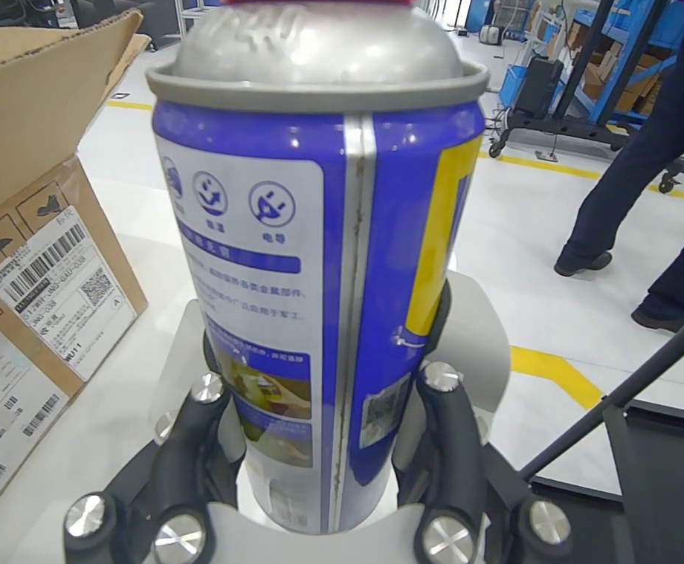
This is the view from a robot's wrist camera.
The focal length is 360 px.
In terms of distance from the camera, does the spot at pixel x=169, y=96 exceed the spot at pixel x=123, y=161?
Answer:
No
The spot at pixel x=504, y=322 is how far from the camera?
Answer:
That's 1.14 metres.
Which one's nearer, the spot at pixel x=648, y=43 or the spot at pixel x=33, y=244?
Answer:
Should be the spot at pixel x=33, y=244.
